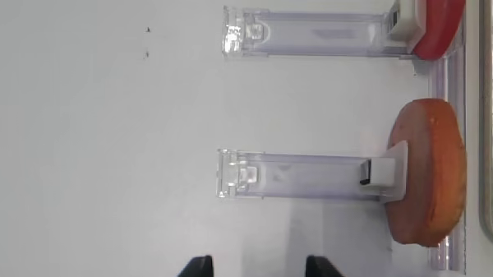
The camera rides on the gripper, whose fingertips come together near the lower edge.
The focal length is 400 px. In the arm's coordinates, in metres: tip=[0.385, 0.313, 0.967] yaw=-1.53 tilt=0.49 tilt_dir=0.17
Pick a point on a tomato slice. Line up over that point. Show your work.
Tomato slice: pixel (444, 12)
Going straight down, the gripper lands at: (272, 243)
Gap right in the image ≈ 0.109 m
Gap up in the image ≈ 0.144 m
Image right, in the arm's axes = (cos(yaw), sin(yaw)) = (cos(-1.53), sin(-1.53)) = (0.041, -0.999)
Image up, in the arm's axes = (-sin(yaw), cos(yaw)) = (0.999, 0.041)
Move = gap right × image right + gap up × image up = 0.109 × (0.041, -0.999) + 0.144 × (0.999, 0.041) = (0.148, -0.103) m
Goal = tip + move = (0.385, 0.313) + (0.148, -0.103) = (0.533, 0.210) m
Length of the move = √(0.148² + (-0.103)²) = 0.180 m
Lined up to begin with (within 0.02 m)? 0.180 ≥ 0.02, so no
